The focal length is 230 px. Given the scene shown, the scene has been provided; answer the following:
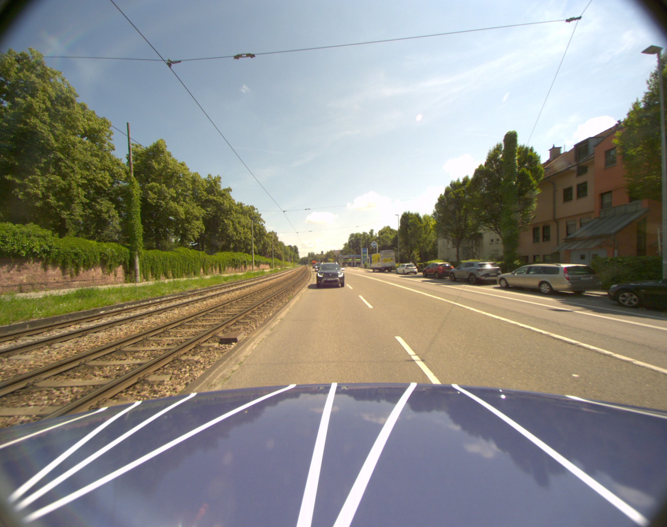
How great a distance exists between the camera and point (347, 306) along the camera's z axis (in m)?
8.68

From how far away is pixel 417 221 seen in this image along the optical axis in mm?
35968

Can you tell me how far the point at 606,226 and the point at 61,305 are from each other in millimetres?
27673

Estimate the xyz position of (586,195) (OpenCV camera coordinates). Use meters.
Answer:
(18.87, -5.25, 17.53)

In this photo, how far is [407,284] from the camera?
16392 mm

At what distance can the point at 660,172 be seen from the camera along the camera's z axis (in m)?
9.79

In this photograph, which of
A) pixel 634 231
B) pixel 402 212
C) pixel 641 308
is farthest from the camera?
pixel 402 212

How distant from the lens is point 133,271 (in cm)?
1831

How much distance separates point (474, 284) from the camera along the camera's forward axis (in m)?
16.7

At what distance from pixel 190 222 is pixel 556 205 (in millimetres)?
36149

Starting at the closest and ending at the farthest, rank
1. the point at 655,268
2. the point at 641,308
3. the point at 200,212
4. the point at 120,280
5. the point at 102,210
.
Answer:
the point at 641,308 → the point at 655,268 → the point at 120,280 → the point at 102,210 → the point at 200,212

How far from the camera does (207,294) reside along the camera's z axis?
44.3 ft

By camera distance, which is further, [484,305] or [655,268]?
[655,268]

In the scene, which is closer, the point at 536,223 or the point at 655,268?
the point at 655,268

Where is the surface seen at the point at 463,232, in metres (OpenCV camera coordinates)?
(14.82, -3.88, 27.08)

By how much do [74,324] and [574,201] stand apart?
29596 millimetres

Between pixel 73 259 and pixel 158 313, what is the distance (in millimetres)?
10873

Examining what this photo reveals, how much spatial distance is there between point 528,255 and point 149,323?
1190 inches

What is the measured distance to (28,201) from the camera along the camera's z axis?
14306 millimetres

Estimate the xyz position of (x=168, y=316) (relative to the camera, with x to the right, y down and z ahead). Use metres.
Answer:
(-5.66, 1.71, 7.98)

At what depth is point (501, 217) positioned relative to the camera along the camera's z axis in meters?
19.7

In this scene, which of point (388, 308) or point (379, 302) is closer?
point (388, 308)

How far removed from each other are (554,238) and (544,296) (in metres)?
13.5
